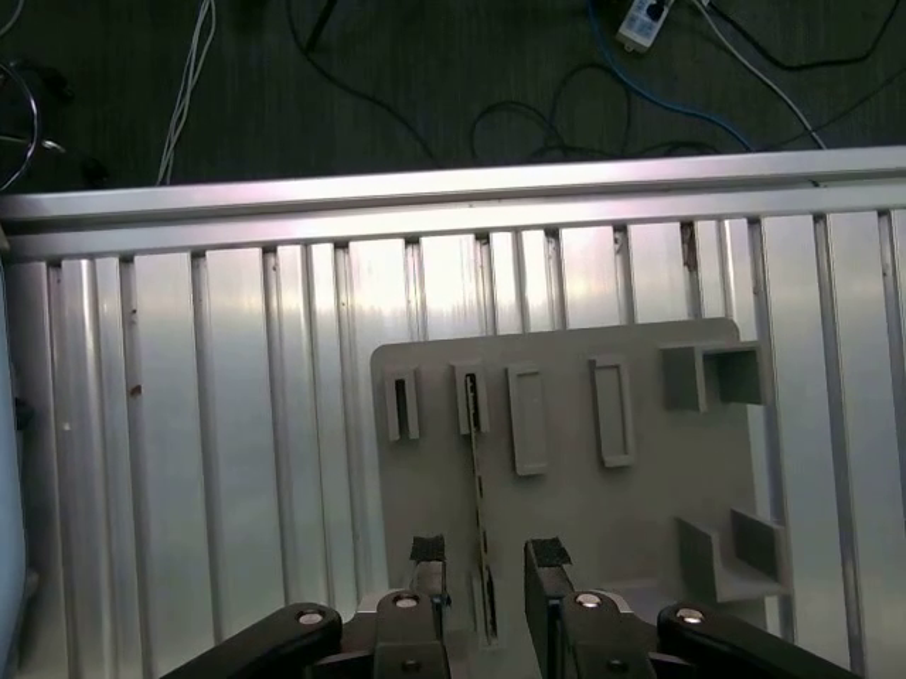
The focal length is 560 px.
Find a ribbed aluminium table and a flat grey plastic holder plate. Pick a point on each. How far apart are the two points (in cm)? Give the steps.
Ribbed aluminium table: at (242, 425), depth ≈ 30.9 cm
Flat grey plastic holder plate: at (651, 488), depth ≈ 30.8 cm
Difference across the image ≈ 22.9 cm
Depth difference = 30.9 - 30.8 = 0.1 cm
Straight-line distance = √(difference across the image² + depth difference²) = √(22.9² + 0.1²) = 22.9 cm
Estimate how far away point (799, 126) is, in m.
1.197
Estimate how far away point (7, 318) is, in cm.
30.5
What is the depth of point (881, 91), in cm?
121.0
